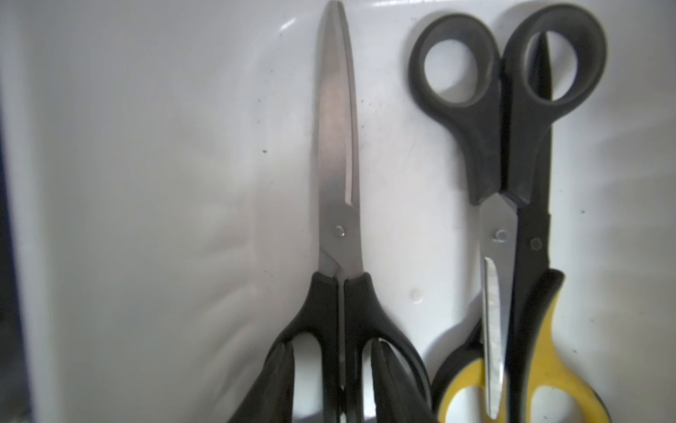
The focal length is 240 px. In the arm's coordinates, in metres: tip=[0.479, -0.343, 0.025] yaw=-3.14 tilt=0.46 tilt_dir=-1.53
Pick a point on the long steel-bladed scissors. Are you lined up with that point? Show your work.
Long steel-bladed scissors: at (338, 165)
Where the gripper would land: (334, 351)
Offset right in the image ≈ 0.001 m
Offset up in the image ≈ 0.069 m
Image right, in the arm's axes = (cos(yaw), sin(yaw)) = (cos(-3.14), sin(-3.14)) = (-1.000, -0.002)
Image up, in the arm's axes = (-sin(yaw), cos(yaw)) = (0.002, -1.000)
Move = offset right × image right + offset up × image up = 0.001 × (-1.000, -0.002) + 0.069 × (0.002, -1.000) = (-0.001, -0.069) m
Goal = tip + move = (0.479, -0.343) + (-0.001, -0.069) = (0.478, -0.412) m
Distance to move = √((-0.001)² + (-0.069)²) = 0.069 m
Lined up (within 0.02 m)? 0.069 ≥ 0.02, so no
